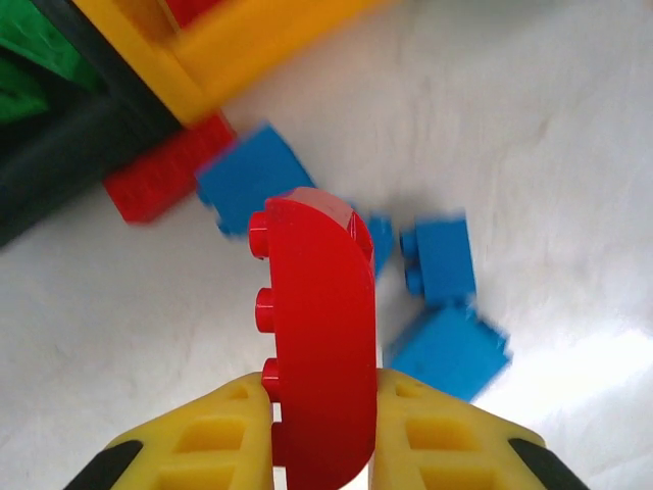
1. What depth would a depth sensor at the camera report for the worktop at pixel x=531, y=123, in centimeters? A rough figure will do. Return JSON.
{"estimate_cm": 18}
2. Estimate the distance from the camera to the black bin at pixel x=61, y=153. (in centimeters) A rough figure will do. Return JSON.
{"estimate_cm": 16}
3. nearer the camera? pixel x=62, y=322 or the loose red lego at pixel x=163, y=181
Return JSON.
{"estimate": "loose red lego at pixel x=163, y=181"}
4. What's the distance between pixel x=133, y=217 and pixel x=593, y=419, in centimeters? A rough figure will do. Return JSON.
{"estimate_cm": 22}
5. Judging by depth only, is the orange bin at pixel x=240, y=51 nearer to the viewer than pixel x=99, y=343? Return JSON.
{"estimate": true}
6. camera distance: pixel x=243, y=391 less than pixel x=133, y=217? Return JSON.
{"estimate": true}
